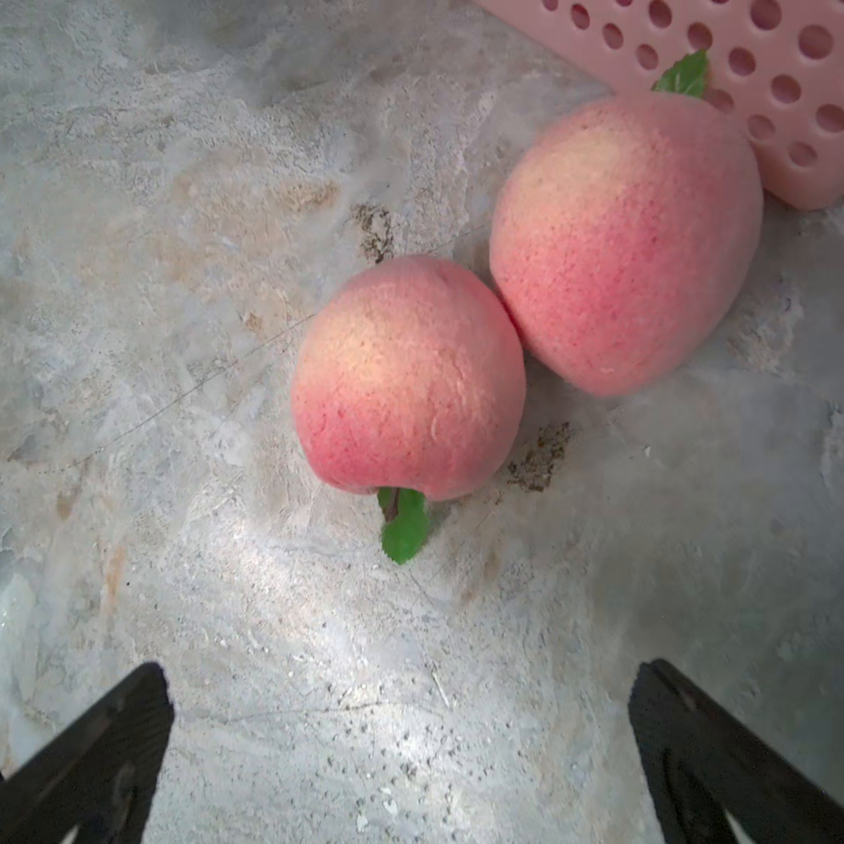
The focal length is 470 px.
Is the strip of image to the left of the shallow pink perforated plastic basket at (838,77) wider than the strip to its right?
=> Yes.
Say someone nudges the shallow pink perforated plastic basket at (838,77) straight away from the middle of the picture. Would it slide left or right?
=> Right.
